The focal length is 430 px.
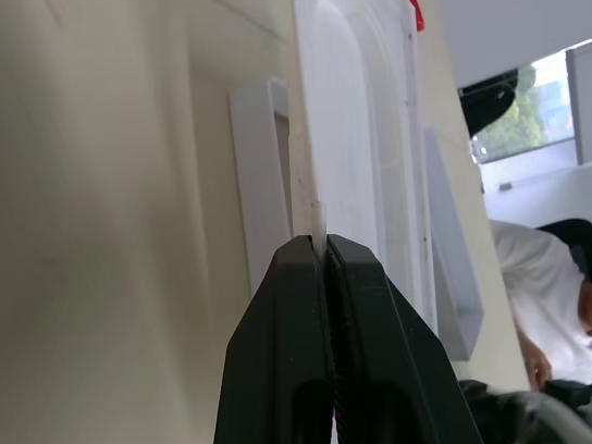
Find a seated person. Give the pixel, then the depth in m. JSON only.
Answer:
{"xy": [550, 309], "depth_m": 1.008}

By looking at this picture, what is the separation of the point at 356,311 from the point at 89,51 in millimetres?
126

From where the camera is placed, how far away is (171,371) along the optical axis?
0.14 metres

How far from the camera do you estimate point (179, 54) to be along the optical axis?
17.5 cm

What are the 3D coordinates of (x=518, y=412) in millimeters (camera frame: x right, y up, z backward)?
(107, -92, -211)

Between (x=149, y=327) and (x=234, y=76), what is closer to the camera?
(x=149, y=327)

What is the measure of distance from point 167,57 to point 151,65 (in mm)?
11

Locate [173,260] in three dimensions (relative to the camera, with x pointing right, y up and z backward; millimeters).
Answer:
(-43, -14, -150)

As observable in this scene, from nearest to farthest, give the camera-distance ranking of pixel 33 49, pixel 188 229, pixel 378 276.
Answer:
pixel 378 276
pixel 33 49
pixel 188 229

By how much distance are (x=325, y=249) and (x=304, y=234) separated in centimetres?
1.2

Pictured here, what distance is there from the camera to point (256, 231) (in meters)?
0.19

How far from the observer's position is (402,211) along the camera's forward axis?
181 mm

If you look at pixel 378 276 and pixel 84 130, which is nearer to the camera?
pixel 378 276

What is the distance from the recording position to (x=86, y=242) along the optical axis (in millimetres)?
123

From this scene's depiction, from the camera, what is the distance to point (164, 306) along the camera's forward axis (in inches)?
5.61

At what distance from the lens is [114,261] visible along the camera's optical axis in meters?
0.13

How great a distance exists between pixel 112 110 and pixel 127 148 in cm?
1.4

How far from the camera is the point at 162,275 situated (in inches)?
5.68
